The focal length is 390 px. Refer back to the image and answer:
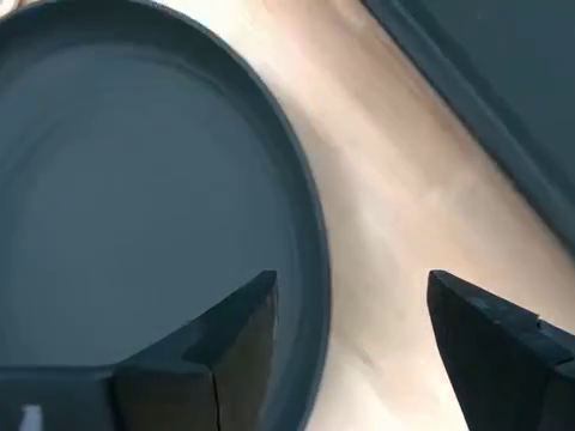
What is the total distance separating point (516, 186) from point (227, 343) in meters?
0.122

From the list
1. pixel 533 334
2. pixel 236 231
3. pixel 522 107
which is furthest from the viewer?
pixel 236 231

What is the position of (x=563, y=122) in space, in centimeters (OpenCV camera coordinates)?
(10.2, -3.4, 13.3)

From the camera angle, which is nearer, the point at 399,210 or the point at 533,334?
the point at 533,334

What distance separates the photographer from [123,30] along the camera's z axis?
0.193 m

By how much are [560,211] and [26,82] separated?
262 mm

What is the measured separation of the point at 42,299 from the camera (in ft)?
0.694

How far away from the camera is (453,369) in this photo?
0.284 ft

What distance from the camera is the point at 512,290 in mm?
138

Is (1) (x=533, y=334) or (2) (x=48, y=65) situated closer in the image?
(1) (x=533, y=334)

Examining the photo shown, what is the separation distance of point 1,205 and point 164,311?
11.9 centimetres

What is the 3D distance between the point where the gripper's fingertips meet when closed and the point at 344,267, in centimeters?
5.1

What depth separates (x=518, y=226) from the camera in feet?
0.447

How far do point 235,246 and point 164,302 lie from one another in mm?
45

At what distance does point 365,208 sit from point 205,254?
0.249 feet

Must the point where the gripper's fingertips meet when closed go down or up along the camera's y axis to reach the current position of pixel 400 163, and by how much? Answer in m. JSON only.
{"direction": "up", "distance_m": 0.040}

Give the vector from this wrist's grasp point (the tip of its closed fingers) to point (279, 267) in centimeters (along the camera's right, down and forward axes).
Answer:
(-2.3, 0.4, 5.8)

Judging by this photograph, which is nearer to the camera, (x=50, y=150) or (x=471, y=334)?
(x=471, y=334)

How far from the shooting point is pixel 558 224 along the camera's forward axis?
0.127 m

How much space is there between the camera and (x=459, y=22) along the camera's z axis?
0.478 ft

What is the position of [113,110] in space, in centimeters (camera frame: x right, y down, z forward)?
(-8.7, -5.3, 20.1)

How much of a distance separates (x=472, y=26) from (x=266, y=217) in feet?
0.372

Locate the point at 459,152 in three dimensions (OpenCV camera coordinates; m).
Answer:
(0.067, -0.024, 0.144)

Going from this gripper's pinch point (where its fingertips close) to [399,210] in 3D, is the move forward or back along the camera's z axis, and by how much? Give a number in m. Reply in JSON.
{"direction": "forward", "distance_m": 0.045}

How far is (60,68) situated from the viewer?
212 millimetres

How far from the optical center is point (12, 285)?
220 mm

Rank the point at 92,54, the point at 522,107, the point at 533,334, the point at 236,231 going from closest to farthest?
the point at 533,334
the point at 522,107
the point at 236,231
the point at 92,54
